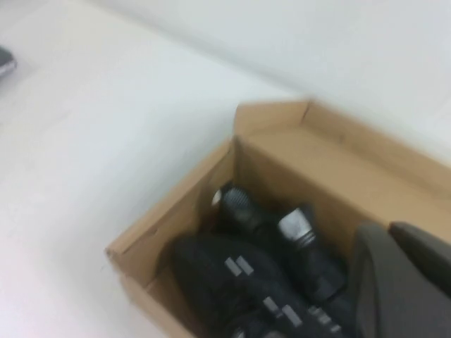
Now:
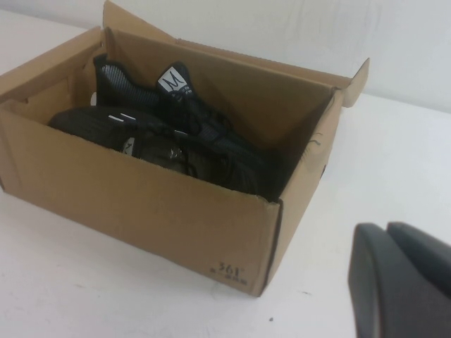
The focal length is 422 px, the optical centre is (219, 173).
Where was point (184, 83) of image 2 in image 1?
[308, 228]
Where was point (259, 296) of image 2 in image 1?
out of view
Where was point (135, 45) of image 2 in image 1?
[263, 160]
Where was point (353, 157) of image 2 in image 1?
out of view
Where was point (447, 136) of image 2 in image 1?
out of view
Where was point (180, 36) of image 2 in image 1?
[316, 87]
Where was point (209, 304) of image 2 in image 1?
out of view
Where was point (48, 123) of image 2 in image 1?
[173, 246]
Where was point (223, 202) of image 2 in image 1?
out of view
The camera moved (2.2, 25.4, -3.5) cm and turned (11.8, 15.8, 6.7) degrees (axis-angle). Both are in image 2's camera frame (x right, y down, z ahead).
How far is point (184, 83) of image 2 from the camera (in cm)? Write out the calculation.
Match in image 1: (308, 228)
Lens distortion: small
Corrected for the turn = (308, 228) rotated by (-11.8, -15.8, -6.7) degrees = (203, 314)
Disparity in y = 314 - 83 = 231 px
Pixels from centre = 314 - 173 = 141 px
Depth = (focal length * move down - pixels from centre * move ahead) / disparity = (422 * 25.4 - 141 * (-3.5)) / 231 = (10718.8 - (-493.5)) / 231 = 11212.3 / 231 = 48.5 cm
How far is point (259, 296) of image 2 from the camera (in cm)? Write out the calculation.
Match in image 1: out of view, so can't triangulate
Estimated depth ≈ 39.0 cm
